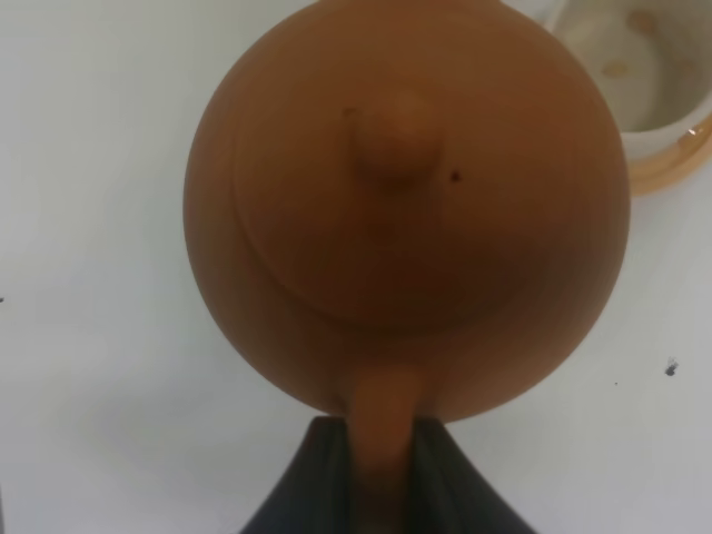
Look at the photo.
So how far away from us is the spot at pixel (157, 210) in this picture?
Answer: The camera is 251 mm from the spot at pixel (157, 210).
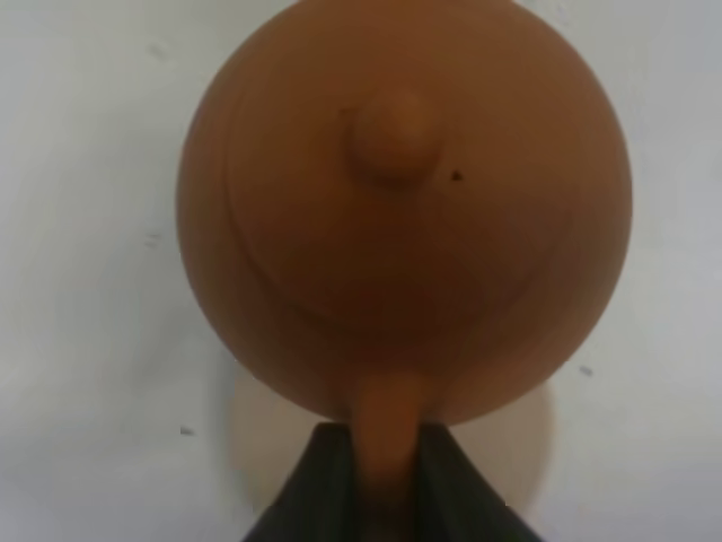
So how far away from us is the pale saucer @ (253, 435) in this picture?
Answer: The camera is 228 mm from the pale saucer @ (253, 435).
